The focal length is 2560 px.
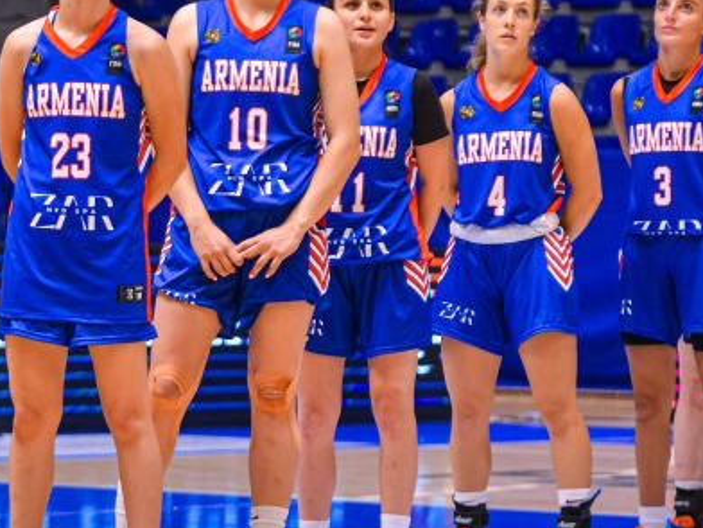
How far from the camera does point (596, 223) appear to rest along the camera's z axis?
1732 centimetres

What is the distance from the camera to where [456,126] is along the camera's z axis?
343 inches

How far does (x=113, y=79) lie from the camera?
713 centimetres

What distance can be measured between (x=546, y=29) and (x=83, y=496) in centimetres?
1027

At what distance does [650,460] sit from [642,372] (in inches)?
11.9

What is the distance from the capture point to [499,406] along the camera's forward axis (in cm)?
1767

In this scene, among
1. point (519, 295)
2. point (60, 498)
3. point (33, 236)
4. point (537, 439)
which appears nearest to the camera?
point (33, 236)

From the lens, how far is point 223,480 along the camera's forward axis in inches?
480

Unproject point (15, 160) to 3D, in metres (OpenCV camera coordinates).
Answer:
(-0.97, -0.30, 7.37)

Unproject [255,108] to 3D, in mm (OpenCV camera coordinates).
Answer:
(-277, -450, 7435)

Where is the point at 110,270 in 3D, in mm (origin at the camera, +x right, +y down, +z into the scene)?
(-670, 19, 7115)

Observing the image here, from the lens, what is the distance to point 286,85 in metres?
7.42

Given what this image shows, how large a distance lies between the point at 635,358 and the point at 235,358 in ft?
25.3

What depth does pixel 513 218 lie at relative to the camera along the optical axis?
8.51m

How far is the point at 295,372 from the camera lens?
7594mm

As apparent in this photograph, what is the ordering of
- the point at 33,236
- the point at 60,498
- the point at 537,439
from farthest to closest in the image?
the point at 537,439
the point at 60,498
the point at 33,236

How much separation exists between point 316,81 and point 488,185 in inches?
48.5

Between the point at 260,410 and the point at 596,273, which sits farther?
the point at 596,273

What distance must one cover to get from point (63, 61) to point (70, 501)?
13.9ft

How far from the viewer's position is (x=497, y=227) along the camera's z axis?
8.55 m

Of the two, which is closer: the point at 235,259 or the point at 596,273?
the point at 235,259

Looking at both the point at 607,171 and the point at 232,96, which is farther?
the point at 607,171

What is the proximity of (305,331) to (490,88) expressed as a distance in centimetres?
142
